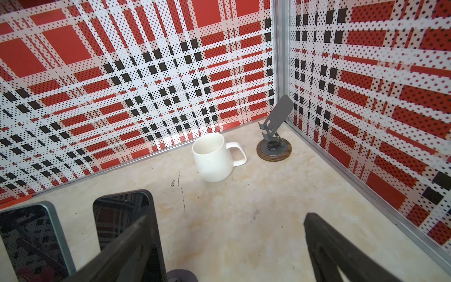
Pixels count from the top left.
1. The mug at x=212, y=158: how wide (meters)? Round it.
Roughly 0.11 meters
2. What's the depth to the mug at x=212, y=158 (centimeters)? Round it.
Roughly 35 centimeters
